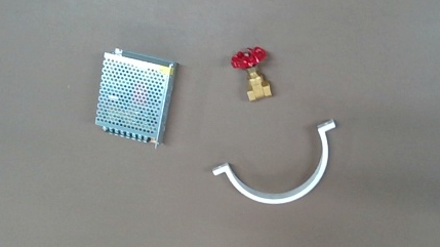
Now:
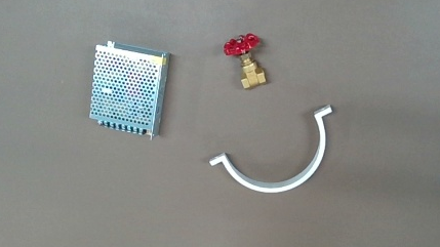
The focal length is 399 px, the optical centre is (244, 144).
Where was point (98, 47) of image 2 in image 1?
[106, 55]
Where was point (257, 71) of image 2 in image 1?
[264, 84]
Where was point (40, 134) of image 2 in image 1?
[44, 138]
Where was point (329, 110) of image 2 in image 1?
[333, 125]
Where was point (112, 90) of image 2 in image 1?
[118, 98]
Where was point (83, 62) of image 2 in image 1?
[90, 68]
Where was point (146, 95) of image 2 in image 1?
[152, 104]
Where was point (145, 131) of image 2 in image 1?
[149, 139]
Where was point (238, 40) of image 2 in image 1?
[245, 53]
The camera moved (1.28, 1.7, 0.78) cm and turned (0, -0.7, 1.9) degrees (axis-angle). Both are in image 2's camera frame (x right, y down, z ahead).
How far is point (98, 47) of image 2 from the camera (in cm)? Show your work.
In image 1: (106, 55)
Lens distortion: small
Without the rotation = (106, 55) rotated by (0, 0.7, -1.9) degrees = (109, 60)
Parallax in y = 60 - 47 = 13 px
Pixels from centre = 60 - 144 = -84 px
Depth = (focal length · move down - pixels from centre · move ahead) / parallax = (399 · 1.7 - (-84) · 0.78) / 13 = (678.3 - (-65.52)) / 13 = 743.82 / 13 = 57.2 cm
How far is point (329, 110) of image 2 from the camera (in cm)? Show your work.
In image 1: (333, 125)
Lens distortion: small
Without the rotation = (333, 125) rotated by (0, 0.7, -1.9) degrees = (337, 122)
Parallax in y = 122 - 110 = 12 px
Pixels from centre = 122 - 144 = -22 px
Depth = (focal length · move down - pixels from centre · move ahead) / parallax = (399 · 1.7 - (-22) · 0.78) / 12 = (678.3 - (-17.16)) / 12 = 695.46 / 12 = 58.0 cm
